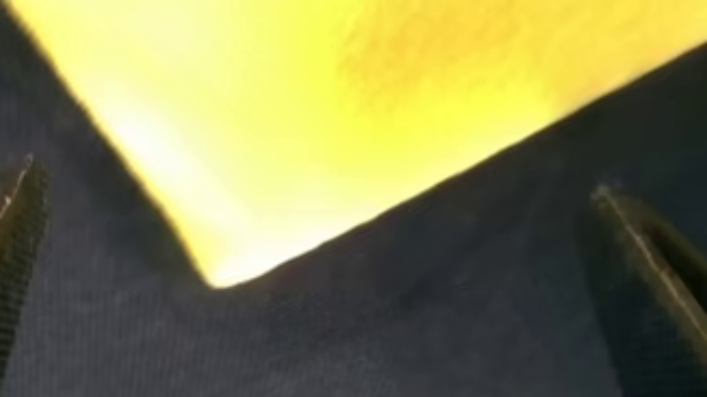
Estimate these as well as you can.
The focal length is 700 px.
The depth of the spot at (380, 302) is 16.1 centimeters.
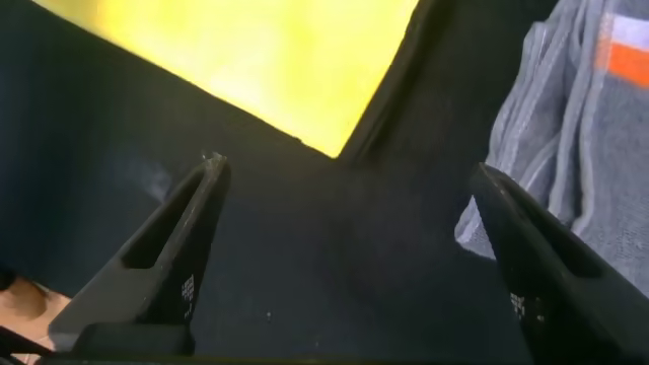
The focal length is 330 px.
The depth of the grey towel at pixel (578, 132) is 15.3 centimeters.
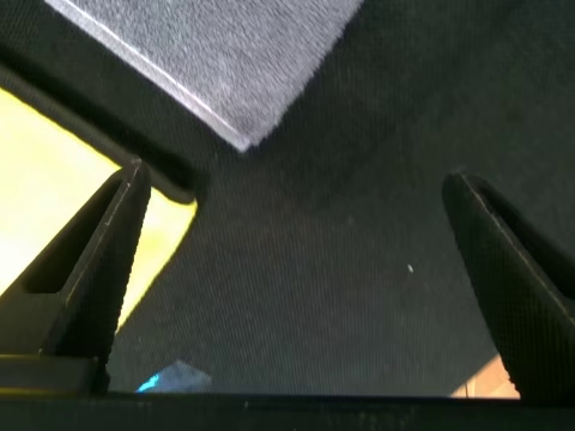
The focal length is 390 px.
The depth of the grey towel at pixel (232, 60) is 14.5 centimeters.
